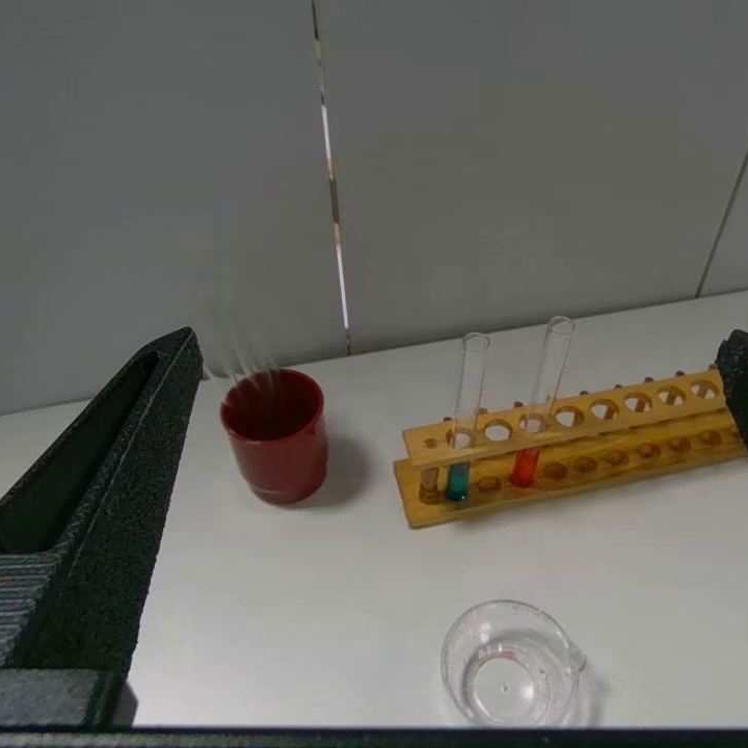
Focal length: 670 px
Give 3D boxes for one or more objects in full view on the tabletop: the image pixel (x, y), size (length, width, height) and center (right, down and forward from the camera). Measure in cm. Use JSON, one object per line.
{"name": "red cup", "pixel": [272, 422], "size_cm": [8.7, 7.8, 8.1], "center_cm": [-7.8, 5.5, 56.0]}

